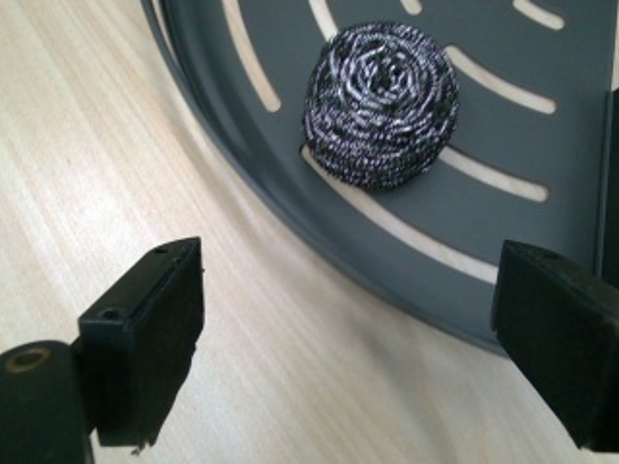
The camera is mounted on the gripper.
> Of the two, the scourer @ x=382, y=105 and point x=411, y=290, which one is farther back? Answer in a sentence.
My answer is point x=411, y=290.
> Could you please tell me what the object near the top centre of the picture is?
A metal scouring pad
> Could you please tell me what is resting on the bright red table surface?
The surface is actually pale, light-brown wood grain rather than bright red, and a dark slotted item rests on it.
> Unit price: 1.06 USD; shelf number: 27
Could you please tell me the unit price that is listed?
The listed unit price is 1.06 USD.
> If you stretched a string from point x=376, y=153 straight to the scourer @ x=382, y=105, how long would it be? Answer in a sentence.
It comes to 0.7 inches.
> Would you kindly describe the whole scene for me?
A coiled metal scourer sits on a dark grey, slotted item with a curved rim, which rests on a pale wood-grain surface. Two black gripper fingers reach in from the lower left and lower right.
